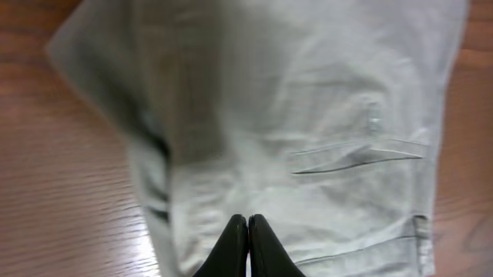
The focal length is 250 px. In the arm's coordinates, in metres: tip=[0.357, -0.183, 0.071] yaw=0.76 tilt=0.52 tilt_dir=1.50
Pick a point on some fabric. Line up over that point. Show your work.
Fabric: at (269, 98)
Spot straight below the gripper: (210, 187)
Error right in the image: about 0.038 m
Error up in the image: about 0.051 m
Image right, in the arm's axes = (cos(yaw), sin(yaw)) = (cos(0.76), sin(0.76)) = (0.725, 0.689)
Image up, in the arm's axes = (-sin(yaw), cos(yaw)) = (-0.689, 0.725)
Move = error right * image right + error up * image up = 0.038 * (0.725, 0.689) + 0.051 * (-0.689, 0.725) = (-0.008, 0.063) m
Target = tip + move = (0.357, -0.183) + (-0.008, 0.063) = (0.349, -0.120) m
Distance to move = sqrt((-0.008)^2 + 0.063^2) = 0.064 m
Lined up before moving (within 0.02 m)? 0.064 >= 0.02, so no
